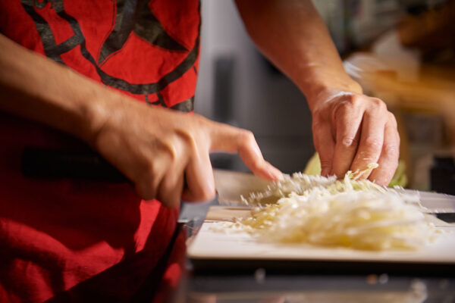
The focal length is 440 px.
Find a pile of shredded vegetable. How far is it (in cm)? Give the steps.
Location: (337, 214)
Opposite edges: (218, 229), (434, 226)
Span in the image = √((434 − 218)² + (229 − 226)²) = 216 px
Actual span ≈ 19.5 cm
Distance from the camera = focal length × actual span ÷ span in the image = 440 × 19.5 ÷ 216 = 39.7 cm
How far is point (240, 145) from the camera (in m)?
0.435
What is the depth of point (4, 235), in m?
0.408
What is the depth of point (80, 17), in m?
0.482
